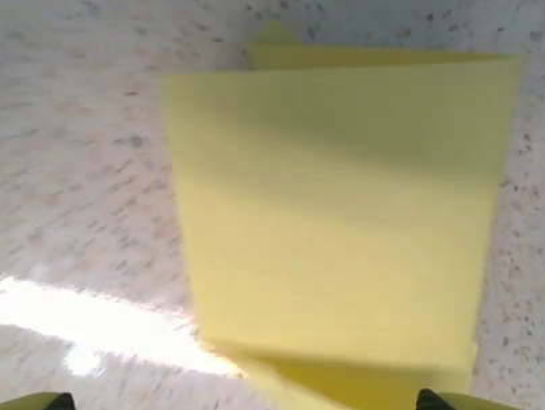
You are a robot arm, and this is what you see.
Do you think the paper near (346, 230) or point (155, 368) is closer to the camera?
paper near (346, 230)
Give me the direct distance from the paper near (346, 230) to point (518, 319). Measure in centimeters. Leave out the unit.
8.5
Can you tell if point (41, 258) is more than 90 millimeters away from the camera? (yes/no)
yes
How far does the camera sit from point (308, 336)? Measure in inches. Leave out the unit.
7.2
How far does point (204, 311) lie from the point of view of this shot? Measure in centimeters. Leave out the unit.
19.0
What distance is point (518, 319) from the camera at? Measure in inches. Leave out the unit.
7.9
